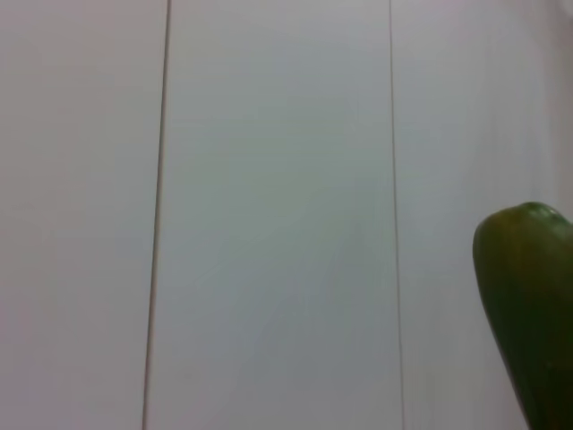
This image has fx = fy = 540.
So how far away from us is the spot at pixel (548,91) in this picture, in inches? ~49.0 inches
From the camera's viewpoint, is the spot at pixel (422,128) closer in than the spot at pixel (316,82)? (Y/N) N
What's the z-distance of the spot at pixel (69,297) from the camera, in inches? ~14.1 inches
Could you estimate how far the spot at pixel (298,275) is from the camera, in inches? ~21.1 inches
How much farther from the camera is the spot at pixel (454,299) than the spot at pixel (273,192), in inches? ~10.2 inches
